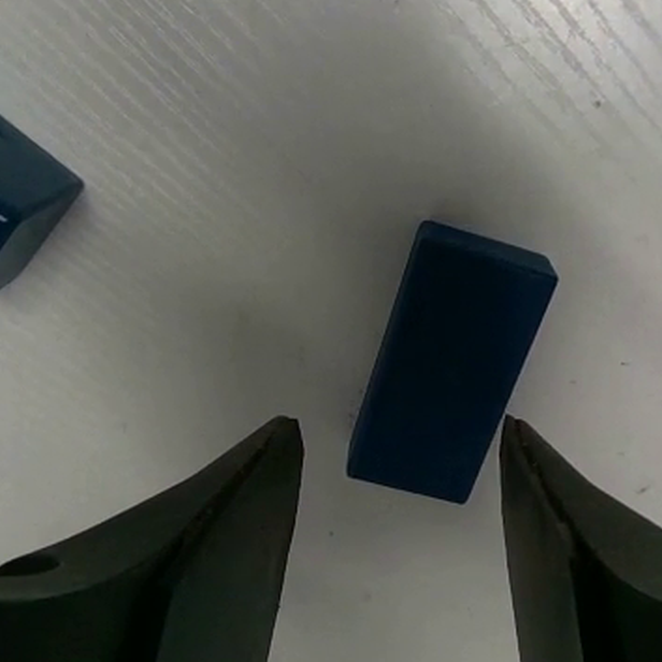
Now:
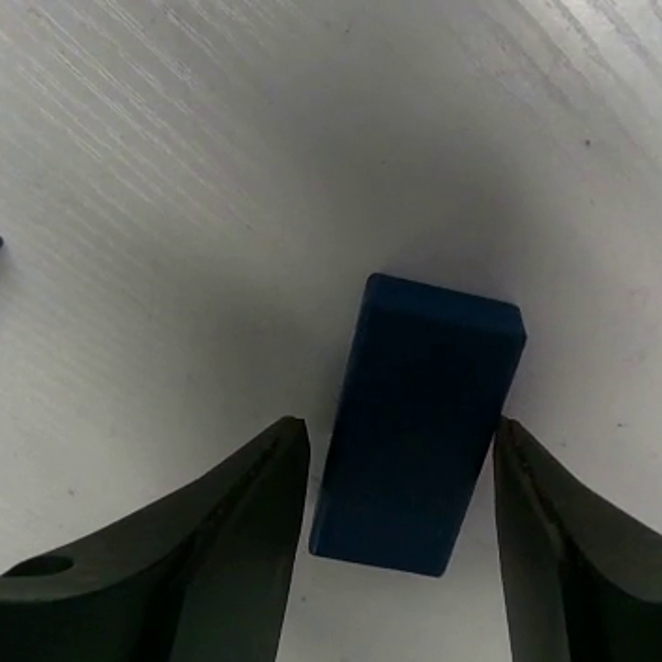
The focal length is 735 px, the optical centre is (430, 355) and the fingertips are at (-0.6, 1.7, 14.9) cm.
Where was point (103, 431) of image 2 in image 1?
[156, 363]
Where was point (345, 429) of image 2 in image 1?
[389, 354]
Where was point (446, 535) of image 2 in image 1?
[472, 461]
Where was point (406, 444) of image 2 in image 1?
[439, 371]
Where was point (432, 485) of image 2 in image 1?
[461, 409]
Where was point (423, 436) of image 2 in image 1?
[454, 364]
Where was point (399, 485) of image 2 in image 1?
[431, 409]
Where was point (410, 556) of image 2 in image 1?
[437, 481]
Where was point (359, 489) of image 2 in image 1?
[397, 412]
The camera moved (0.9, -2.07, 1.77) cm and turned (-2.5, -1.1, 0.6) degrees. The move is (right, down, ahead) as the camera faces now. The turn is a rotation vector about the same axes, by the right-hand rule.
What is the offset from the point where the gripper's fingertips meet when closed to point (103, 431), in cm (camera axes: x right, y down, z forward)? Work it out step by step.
Same point in image 1: (156, 363)
Lens distortion: small
With the camera's turn undone = (156, 363) rotated by (2.5, 1.1, -0.6) degrees = (172, 334)
Shift in y = 334 − 431 = -97 px
Pixels from centre = 334 − 355 = -21 px
Depth = (focal length × move down − pixels from centre × move ahead) ÷ shift = (735 × (-2.07) − (-21) × 1.77) ÷ (-97) = (-1521.45 − (-37.17)) ÷ (-97) = -1484.28 ÷ (-97) = 15.3 cm
Right of the camera = (x − centre x) × depth ÷ focal length = (103 − 430) × 15.3 ÷ 735 = -6.8 cm
Down from the camera = (y − centre y) × depth ÷ focal length = (431 − 355) × 15.3 ÷ 735 = 1.6 cm
From the fingertips = (right, down, depth) − fingertips = (-6.8, 1.6, 15.3) − (-0.6, 1.7, 14.9) = (-6.2, -0.1, 0.4) cm
Between the fingers? no
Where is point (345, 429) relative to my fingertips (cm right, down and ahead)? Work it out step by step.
Same point in image 1: (389, 354)
Lens distortion: small
With the camera's turn undone = (389, 354) rotated by (2.5, 1.1, -0.6) degrees = (403, 322)
Shift in y = 322 − 429 = -107 px
Pixels from centre = 322 − 355 = -33 px
Depth = (focal length × move down − pixels from centre × move ahead) ÷ shift = (735 × (-2.07) − (-33) × 1.77) ÷ (-107) = (-1521.45 − (-58.41)) ÷ (-107) = -1463.04 ÷ (-107) = 13.7 cm
Right of the camera = (x − centre x) × depth ÷ focal length = (345 − 430) × 13.7 ÷ 735 = -1.6 cm
Down from the camera = (y − centre y) × depth ÷ focal length = (429 − 355) × 13.7 ÷ 735 = 1.4 cm
From the fingertips = (right, down, depth) − fingertips = (-1.6, 1.4, 13.7) − (-0.6, 1.7, 14.9) = (-1.0, -0.3, -1.2) cm
Between the fingers? maybe
